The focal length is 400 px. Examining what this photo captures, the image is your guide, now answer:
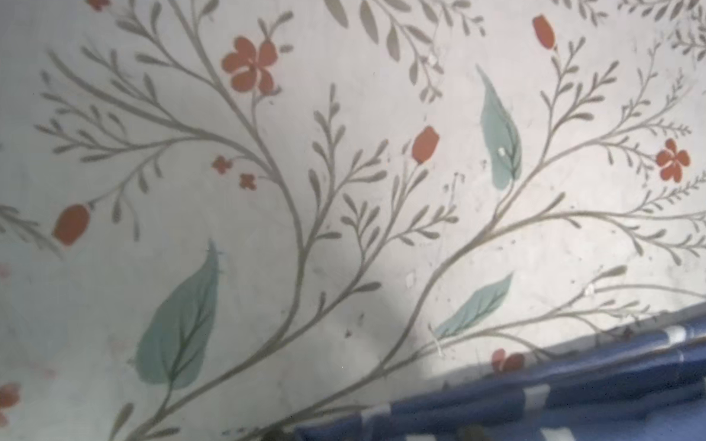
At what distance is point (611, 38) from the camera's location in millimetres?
122

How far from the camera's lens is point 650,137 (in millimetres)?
128

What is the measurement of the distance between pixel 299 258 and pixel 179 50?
5.3cm

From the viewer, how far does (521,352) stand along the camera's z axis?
11.8cm

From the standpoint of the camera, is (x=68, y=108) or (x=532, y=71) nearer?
(x=68, y=108)

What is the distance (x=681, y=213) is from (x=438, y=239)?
93 mm

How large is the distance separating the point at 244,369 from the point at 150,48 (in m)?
0.073

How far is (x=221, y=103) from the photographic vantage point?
0.310 feet

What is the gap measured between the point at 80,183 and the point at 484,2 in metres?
0.110

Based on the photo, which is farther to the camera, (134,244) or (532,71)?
(532,71)

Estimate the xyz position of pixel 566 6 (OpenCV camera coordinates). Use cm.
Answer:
(6.5, -6.1, 11.8)

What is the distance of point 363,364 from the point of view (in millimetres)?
106

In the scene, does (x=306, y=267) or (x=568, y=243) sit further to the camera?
(x=568, y=243)

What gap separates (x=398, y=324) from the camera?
4.25 inches

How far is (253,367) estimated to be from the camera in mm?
98

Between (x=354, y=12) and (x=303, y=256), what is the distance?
0.195 feet

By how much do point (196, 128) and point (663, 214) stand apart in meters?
0.147

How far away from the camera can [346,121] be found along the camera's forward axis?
0.102 meters

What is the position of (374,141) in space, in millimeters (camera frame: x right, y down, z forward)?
(6, -19, 104)

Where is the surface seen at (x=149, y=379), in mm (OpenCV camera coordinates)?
(-46, 34, 93)

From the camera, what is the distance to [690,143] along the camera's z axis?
133 mm
